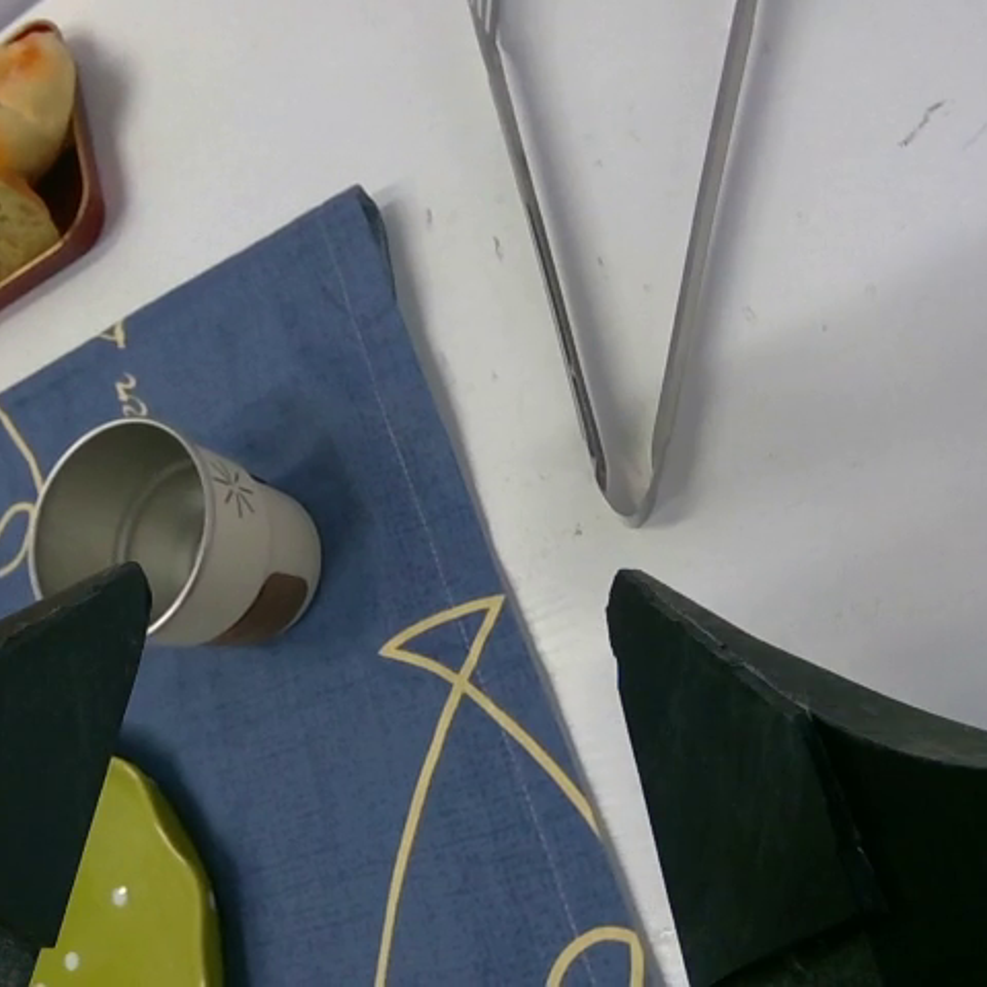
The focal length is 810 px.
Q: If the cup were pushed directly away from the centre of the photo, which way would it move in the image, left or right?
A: left
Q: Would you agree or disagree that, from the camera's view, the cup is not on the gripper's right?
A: agree
